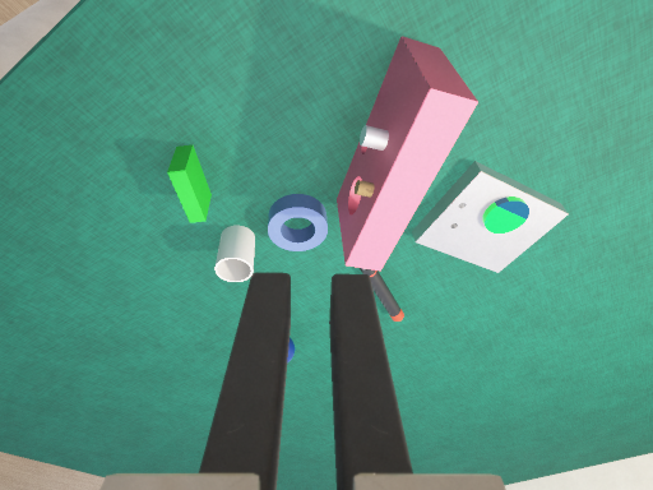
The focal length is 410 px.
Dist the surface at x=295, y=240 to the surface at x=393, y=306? approx. 16cm
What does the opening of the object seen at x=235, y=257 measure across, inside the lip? approx. 3cm
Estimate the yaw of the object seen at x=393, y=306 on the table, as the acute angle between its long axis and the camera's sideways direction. approx. 64°
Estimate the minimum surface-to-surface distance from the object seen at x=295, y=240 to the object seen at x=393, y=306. approx. 4cm
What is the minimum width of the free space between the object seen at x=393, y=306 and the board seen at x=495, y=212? approx. 5cm
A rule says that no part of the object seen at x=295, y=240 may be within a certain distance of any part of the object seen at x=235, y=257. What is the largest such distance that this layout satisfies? approx. 2cm
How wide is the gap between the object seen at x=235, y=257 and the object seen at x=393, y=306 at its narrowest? approx. 10cm
